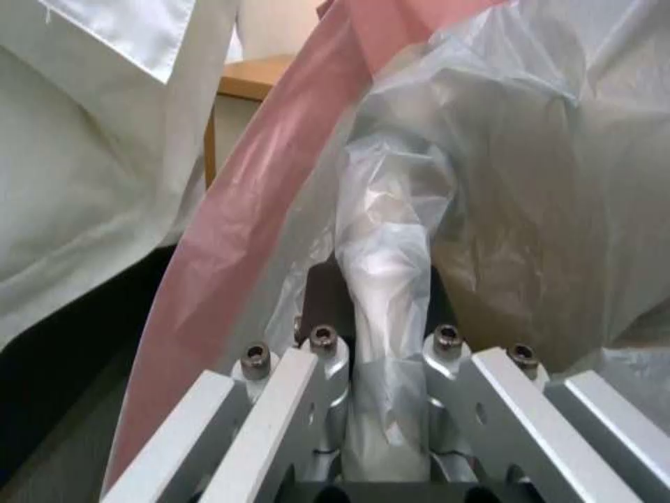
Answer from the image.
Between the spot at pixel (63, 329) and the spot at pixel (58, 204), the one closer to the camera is the spot at pixel (58, 204).
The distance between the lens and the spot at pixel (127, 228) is twenty-seven centimetres.
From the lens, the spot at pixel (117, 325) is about forty centimetres away.
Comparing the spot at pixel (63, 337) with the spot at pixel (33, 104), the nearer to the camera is the spot at pixel (33, 104).
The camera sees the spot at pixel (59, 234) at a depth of twenty-four centimetres.
